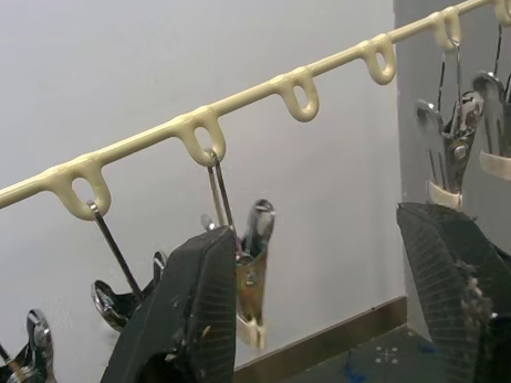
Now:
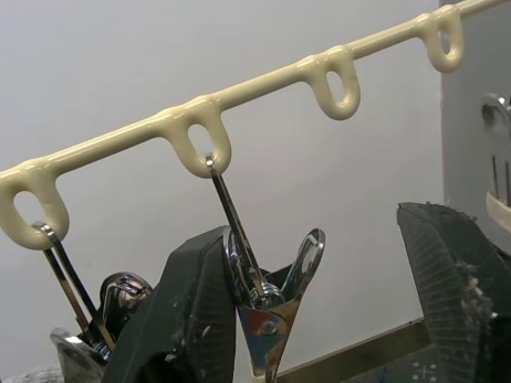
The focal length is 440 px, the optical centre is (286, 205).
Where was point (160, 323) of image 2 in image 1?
on the gripper
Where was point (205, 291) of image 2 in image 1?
on the gripper
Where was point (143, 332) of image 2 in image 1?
on the gripper
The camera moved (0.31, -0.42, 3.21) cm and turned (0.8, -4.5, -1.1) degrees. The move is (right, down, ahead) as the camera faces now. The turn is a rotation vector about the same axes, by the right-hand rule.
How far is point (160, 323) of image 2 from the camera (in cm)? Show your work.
Same point in image 1: it moves with the camera, so can't triangulate
Depth ≈ 7.0 cm
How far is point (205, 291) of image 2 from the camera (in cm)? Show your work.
Same point in image 1: it moves with the camera, so can't triangulate
Depth ≈ 7.8 cm
